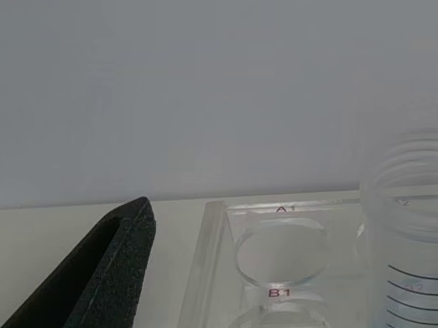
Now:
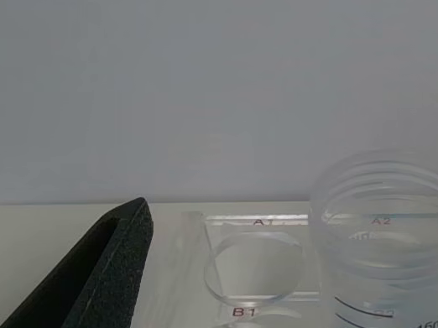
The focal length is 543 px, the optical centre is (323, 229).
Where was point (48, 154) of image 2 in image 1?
[48, 157]
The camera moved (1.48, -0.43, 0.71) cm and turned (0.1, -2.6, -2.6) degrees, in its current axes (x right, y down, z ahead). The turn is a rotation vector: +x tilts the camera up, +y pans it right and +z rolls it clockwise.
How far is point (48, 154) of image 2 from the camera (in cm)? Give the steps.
Same point in image 1: (48, 157)
Lens distortion: small
Corrected for the turn = (48, 157) rotated by (-0.1, 2.6, 2.6) degrees = (82, 148)
Shift in x = 82 - 48 = 34 px
Pixels from centre = 82 - 323 = -241 px
Depth = (focal length * move right - pixels from centre * move ahead) / shift = (543 * 1.48 - (-241) * 0.71) / 34 = (803.64 - (-171.11)) / 34 = 974.75 / 34 = 28.7 cm
